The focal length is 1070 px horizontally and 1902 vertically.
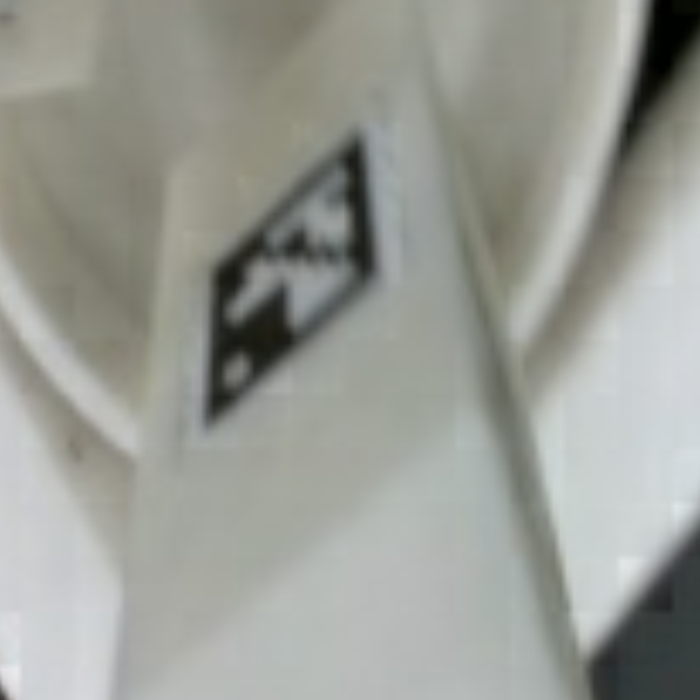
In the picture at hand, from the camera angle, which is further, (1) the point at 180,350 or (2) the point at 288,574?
(1) the point at 180,350

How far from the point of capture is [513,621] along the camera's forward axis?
0.082 meters

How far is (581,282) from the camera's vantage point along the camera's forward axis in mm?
146

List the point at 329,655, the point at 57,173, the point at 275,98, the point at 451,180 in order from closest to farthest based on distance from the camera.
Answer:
the point at 329,655, the point at 451,180, the point at 275,98, the point at 57,173

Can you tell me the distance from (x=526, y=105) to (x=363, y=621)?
8.0 centimetres

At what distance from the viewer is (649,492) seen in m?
0.144

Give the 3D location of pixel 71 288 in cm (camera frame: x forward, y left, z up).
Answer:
(15.6, 4.0, 0.5)

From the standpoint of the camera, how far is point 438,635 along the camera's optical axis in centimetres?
8.3

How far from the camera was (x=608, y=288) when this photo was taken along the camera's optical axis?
0.141 m

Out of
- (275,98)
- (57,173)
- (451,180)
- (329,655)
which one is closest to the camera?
(329,655)

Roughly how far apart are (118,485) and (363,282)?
64 mm

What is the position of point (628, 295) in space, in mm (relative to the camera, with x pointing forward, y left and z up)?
(140, -36, 4)

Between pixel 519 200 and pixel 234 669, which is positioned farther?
pixel 519 200

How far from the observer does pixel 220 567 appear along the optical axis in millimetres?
89

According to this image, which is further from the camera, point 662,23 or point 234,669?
point 662,23

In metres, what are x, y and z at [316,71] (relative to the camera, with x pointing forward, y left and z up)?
(0.134, 0.004, 0.019)

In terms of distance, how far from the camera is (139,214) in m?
0.163

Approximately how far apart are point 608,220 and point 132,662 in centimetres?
8.4

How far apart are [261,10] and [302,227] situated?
0.161 ft

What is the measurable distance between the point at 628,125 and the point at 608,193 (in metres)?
0.013

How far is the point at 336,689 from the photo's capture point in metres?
0.084

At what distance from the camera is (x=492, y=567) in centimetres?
8.2
